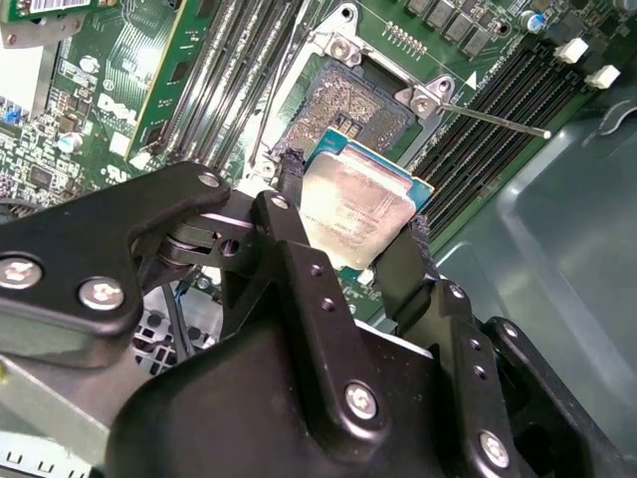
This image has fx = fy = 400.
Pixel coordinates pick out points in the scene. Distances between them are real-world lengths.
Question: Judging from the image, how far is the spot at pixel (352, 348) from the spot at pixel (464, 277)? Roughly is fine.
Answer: 16 centimetres

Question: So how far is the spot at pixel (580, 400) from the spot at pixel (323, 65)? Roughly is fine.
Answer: 17 centimetres

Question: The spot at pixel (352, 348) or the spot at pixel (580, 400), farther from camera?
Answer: the spot at pixel (580, 400)

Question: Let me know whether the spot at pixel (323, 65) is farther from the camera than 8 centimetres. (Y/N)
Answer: Y

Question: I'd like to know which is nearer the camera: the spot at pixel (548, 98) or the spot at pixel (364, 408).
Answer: the spot at pixel (364, 408)

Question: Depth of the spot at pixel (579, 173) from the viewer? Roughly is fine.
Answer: 18 centimetres

